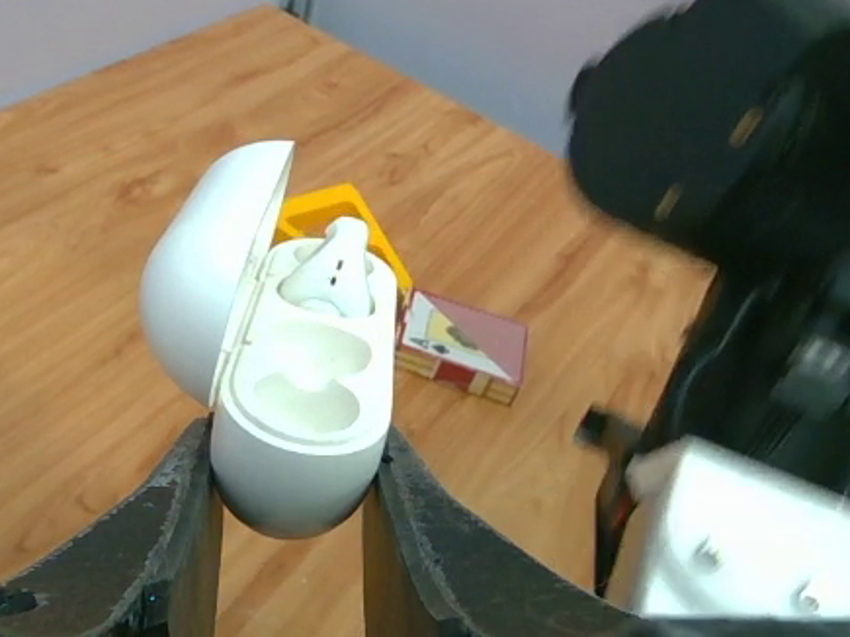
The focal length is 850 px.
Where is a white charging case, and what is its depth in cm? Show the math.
Location: (286, 368)
Opposite edges: (207, 173), (360, 496)
Apparent size = √((360 - 207)² + (496 - 173)²) = 357 px
Actual size ≈ 5.2 cm
Depth = focal length · actual size / apparent size = 850 · 5.2 / 357 = 12.4 cm
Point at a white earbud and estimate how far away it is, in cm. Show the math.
Location: (327, 286)
Opposite edges: (292, 271), (366, 266)
Apparent size = √((366 - 292)² + (271 - 266)²) = 74 px
Actual size ≈ 1.2 cm
Depth = focal length · actual size / apparent size = 850 · 1.2 / 74 = 13.8 cm
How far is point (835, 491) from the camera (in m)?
0.23
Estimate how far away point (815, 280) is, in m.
0.22
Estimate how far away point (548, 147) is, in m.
0.90
